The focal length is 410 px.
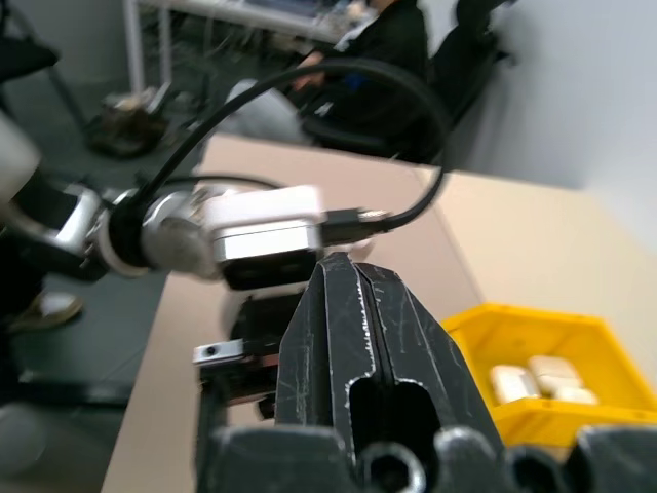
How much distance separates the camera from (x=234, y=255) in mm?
165

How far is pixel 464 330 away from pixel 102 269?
13.17 inches

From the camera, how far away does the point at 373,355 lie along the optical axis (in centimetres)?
6.1

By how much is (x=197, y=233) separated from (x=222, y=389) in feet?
0.47

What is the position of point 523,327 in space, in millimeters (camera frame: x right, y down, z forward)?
(201, 82, 408)

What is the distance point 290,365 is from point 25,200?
0.31 meters

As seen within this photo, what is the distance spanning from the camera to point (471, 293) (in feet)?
1.71

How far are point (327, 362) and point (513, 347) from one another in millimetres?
420

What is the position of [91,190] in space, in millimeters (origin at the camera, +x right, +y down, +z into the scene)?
(-185, -44, 322)

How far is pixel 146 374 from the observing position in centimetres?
35.0

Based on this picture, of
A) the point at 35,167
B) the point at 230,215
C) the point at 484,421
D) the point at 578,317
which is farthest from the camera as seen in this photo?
the point at 578,317

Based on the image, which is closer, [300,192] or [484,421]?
[484,421]

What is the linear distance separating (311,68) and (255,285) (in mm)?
115

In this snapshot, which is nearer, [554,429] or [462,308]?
[554,429]

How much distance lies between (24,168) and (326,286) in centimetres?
30.3

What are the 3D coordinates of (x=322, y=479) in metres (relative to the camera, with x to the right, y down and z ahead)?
(0.000, 0.025, 0.043)

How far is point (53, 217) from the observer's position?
301 mm

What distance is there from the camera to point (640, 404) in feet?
1.14

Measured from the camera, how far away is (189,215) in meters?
0.29

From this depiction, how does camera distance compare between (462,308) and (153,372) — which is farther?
(462,308)

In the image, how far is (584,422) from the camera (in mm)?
333

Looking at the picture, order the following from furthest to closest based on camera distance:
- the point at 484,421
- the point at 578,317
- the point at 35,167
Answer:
the point at 578,317 > the point at 35,167 > the point at 484,421

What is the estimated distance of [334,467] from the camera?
0.141ft
